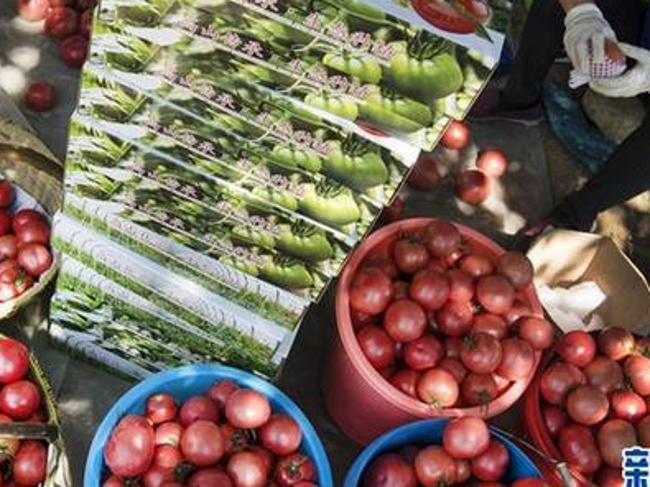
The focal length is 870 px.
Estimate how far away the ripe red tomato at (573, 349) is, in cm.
297.7
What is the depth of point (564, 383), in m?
2.93
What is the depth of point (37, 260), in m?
3.08
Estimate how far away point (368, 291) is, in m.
2.90
